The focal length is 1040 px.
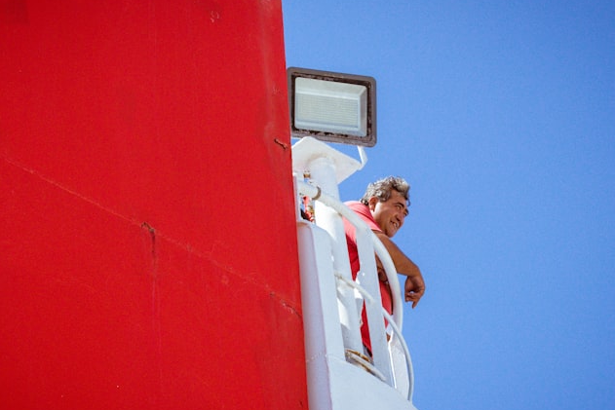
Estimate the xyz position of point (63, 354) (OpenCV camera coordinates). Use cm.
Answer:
(-69, 42, 292)

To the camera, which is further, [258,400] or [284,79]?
[284,79]

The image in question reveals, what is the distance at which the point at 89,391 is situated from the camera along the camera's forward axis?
2.94 m

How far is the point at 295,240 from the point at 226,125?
0.57 m

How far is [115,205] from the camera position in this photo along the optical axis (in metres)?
3.36

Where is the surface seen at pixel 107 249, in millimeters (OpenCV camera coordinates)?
(-626, 140, 3241)

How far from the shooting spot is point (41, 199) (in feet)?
10.1

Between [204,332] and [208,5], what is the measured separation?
5.18 ft

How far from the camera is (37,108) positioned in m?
3.22

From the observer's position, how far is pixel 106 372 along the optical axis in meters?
3.03

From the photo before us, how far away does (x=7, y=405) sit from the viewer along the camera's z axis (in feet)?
8.80

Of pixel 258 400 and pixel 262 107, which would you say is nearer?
pixel 258 400

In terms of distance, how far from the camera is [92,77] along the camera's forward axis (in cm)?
353

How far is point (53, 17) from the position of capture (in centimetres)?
346

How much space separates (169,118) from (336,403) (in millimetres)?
1248

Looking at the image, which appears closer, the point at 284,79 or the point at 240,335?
the point at 240,335

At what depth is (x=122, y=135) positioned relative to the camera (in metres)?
3.55

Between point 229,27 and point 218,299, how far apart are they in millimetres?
1399

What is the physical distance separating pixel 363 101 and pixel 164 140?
2358 millimetres

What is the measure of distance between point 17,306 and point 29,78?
789mm

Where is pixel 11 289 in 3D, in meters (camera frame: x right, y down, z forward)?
(-0.82, 0.23, 2.84)
